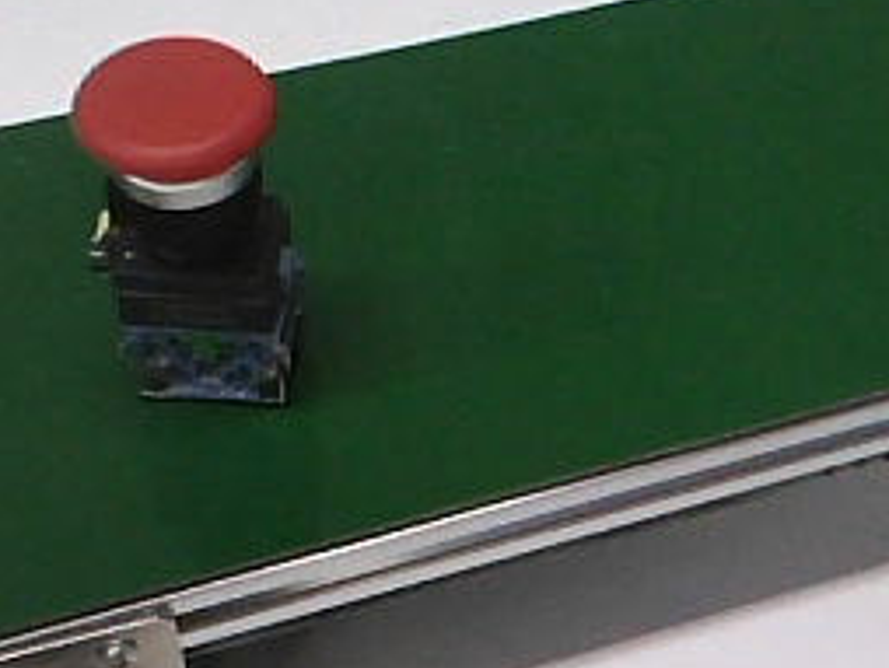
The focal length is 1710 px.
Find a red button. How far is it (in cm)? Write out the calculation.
Pixel: (173, 110)
Endpoints: (75, 111), (274, 111)
Size in the image = 274 - 75 = 199 px
True size ≈ 3.6 cm
Depth = focal length · true size / size in the image = 1710 · 3.6 / 199 = 30.9 cm
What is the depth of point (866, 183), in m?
0.42
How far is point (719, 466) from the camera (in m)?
0.38
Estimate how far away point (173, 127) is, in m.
0.32
